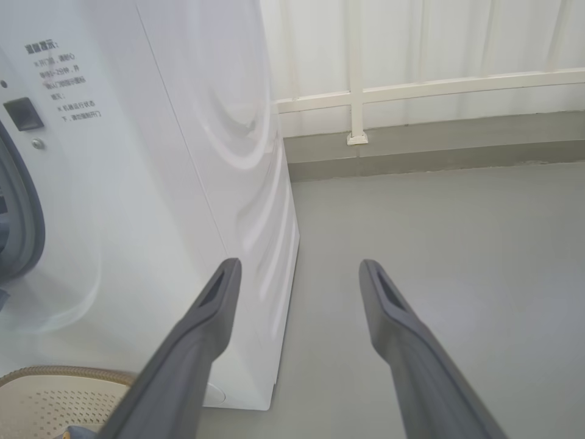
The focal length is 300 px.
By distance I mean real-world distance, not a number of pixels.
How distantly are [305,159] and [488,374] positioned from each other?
0.846 meters

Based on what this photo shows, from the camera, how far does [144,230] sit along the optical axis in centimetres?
24.4

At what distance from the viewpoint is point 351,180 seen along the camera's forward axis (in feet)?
3.523

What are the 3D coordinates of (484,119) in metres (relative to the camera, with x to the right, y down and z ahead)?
(0.714, -0.370, 1.124)

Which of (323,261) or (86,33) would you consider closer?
(86,33)

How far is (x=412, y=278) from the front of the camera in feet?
2.087

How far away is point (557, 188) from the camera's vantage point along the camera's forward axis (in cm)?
81.9

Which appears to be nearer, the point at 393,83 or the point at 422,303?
the point at 422,303

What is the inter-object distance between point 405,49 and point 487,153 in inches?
16.70

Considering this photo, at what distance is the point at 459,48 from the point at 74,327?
120.4 cm

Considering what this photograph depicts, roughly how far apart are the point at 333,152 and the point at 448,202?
440mm

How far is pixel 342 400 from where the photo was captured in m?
0.443

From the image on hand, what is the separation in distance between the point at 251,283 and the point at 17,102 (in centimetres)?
28.7

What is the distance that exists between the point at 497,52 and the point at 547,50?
0.490ft

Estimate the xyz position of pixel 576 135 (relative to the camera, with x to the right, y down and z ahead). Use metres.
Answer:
(0.871, -0.258, 0.902)

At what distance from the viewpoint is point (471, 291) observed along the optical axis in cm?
57.7

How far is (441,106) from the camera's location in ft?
3.677

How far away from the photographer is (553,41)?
35.66 inches

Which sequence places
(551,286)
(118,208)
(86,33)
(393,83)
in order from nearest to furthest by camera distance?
(86,33) → (118,208) → (551,286) → (393,83)

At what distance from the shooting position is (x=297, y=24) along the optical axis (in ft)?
3.241

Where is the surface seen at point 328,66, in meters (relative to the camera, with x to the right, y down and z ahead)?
(0.122, -0.511, 1.040)

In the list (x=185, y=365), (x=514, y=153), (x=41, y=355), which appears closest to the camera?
(x=185, y=365)

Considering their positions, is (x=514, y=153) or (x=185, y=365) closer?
(x=185, y=365)
